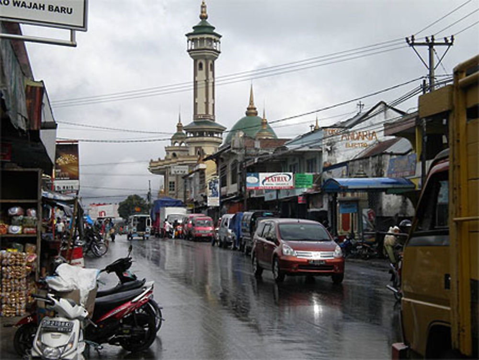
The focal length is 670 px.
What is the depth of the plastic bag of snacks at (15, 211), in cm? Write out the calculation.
Opposite edges: (7, 211), (23, 210)
Actual span: about 32.6 cm
Apparent span = sqrt((23 - 7)^2 + (211 - 210)^2) = 16 px
Distance = focal length * actual span / apparent span = 670 * 32.6 / 16 = 1365.1 cm
